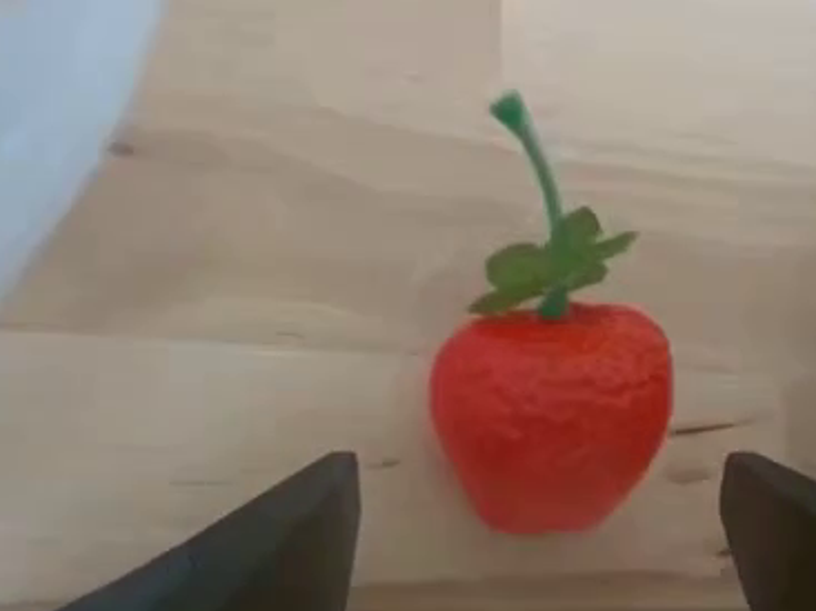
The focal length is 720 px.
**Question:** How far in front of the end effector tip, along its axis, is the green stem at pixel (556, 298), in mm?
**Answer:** 13

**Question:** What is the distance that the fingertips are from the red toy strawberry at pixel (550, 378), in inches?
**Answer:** 0.6

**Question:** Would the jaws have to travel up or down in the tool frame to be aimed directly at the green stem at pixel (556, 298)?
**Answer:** up

